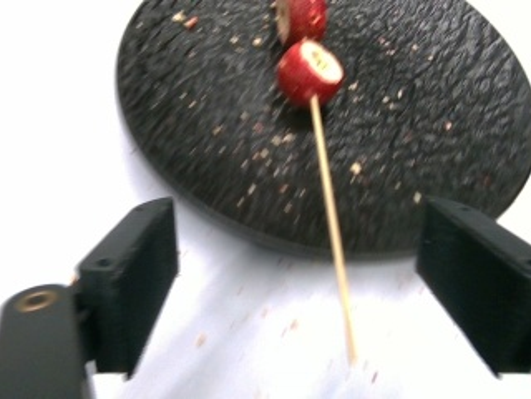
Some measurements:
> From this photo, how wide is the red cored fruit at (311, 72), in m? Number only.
0.031
